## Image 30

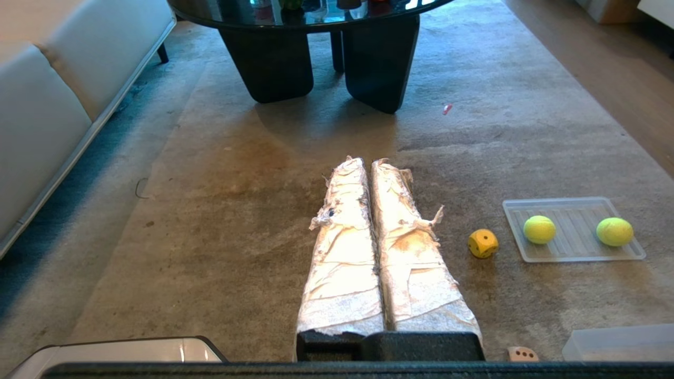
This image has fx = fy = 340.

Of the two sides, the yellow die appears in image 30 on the right.
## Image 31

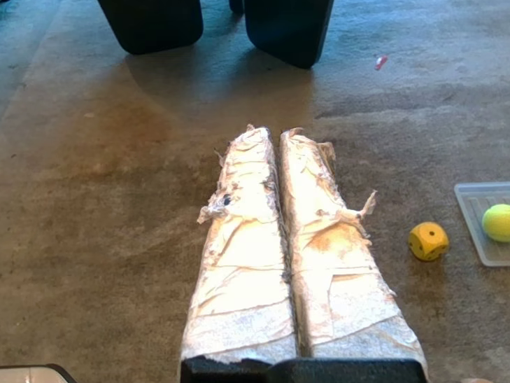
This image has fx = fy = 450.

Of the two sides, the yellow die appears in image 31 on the right.
